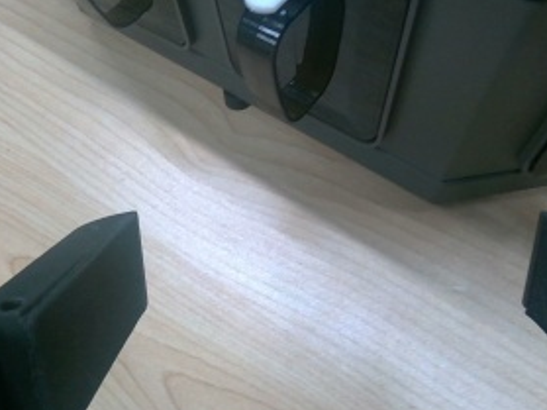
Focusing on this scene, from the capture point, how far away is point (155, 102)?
9.57 inches

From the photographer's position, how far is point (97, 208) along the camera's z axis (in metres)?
0.215

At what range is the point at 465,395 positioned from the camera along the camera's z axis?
0.162 meters

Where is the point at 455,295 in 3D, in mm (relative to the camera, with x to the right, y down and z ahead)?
(78, 39, 179)

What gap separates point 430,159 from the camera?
164 mm

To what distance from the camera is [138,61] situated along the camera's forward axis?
25.9cm

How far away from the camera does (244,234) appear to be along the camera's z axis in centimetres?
20.2

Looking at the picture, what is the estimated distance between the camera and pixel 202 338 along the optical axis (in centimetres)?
18.2

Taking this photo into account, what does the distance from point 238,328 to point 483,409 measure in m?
0.101

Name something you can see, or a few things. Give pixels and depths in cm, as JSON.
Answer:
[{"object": "dark rack", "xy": [471, 83], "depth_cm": 12.3}]

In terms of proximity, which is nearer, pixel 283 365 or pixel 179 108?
pixel 283 365

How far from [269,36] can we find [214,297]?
113mm

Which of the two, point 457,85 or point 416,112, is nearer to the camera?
point 457,85

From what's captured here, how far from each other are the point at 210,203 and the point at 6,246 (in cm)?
9.9

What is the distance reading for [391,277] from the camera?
0.185 metres

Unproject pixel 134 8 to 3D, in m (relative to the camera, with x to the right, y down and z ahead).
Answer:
(-0.066, -0.093, 0.204)

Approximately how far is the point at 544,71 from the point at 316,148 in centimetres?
11.7

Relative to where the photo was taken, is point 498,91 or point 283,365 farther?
point 283,365
